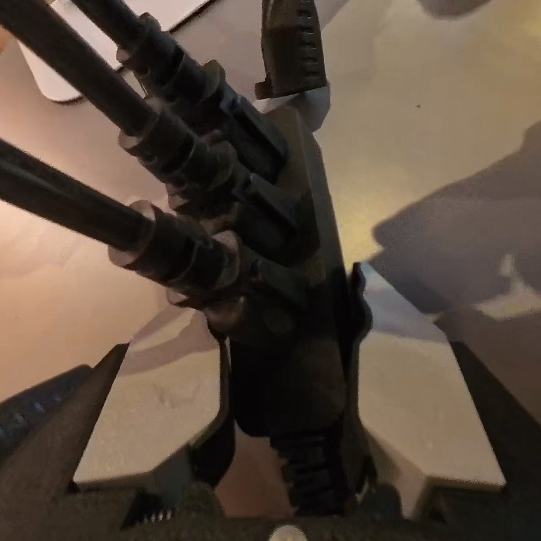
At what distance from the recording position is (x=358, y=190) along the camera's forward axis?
6.57 inches

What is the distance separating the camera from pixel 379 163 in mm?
169

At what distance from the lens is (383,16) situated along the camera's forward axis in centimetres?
19.9

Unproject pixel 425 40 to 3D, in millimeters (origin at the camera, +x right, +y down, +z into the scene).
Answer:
(79, -114, 185)

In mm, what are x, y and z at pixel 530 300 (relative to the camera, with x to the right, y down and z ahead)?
(99, 12, 128)

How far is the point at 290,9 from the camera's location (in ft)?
0.556

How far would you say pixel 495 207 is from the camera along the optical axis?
0.144 metres

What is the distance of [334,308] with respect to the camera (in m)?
0.103

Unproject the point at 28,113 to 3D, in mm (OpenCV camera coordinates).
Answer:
(-162, -104, 264)

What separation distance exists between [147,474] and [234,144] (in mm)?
89

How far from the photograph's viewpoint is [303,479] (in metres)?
0.096

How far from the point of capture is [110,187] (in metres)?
0.216

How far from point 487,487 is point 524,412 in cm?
2.1

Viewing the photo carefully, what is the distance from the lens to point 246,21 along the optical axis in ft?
0.756
